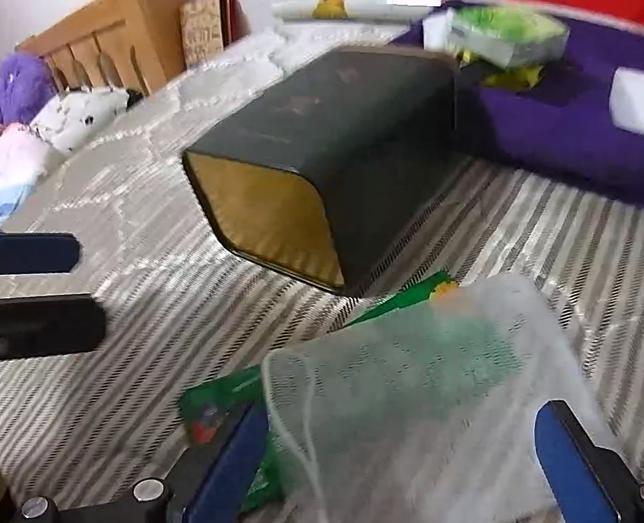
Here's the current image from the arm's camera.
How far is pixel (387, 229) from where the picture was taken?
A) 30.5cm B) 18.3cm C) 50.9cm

B

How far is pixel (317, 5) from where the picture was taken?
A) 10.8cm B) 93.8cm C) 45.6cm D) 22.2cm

C

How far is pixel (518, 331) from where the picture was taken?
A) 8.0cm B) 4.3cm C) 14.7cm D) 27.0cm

C

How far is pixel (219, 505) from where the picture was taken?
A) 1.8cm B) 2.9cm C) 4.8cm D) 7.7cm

D

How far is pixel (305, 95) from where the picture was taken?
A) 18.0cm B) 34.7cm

A

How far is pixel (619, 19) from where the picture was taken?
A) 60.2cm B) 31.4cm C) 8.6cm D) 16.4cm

B

